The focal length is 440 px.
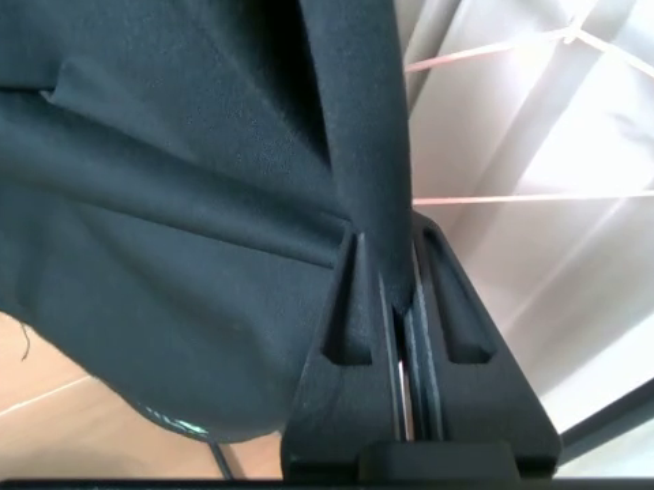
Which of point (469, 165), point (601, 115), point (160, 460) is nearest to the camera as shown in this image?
point (601, 115)

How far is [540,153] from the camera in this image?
54.6 cm

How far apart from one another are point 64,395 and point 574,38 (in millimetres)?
1312

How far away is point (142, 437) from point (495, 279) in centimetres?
94.3

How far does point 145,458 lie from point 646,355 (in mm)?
1086

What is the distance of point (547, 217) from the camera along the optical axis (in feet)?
1.939

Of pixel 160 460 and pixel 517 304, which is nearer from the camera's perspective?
pixel 517 304

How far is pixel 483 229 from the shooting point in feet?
2.191

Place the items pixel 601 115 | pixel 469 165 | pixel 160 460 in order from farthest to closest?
1. pixel 160 460
2. pixel 469 165
3. pixel 601 115

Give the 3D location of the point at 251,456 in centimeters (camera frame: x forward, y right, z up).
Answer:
(114.0, -19.2, -54.3)

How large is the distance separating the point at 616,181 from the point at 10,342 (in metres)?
1.375

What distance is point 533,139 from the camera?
1.802 feet

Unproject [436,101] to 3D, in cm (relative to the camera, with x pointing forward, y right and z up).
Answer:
(66.1, 16.7, 21.8)

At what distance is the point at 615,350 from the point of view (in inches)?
21.36

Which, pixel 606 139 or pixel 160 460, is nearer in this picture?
pixel 606 139

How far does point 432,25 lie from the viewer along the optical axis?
2.031 feet

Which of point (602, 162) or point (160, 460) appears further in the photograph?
point (160, 460)

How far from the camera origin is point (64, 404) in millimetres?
1145

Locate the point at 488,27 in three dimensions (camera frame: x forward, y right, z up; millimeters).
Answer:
(554, 208, 281)

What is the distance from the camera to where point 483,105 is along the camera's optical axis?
0.602 metres

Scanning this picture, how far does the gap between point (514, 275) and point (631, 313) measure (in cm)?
19.2

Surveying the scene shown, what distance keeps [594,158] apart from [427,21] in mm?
302

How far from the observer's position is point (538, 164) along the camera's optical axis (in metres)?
0.554
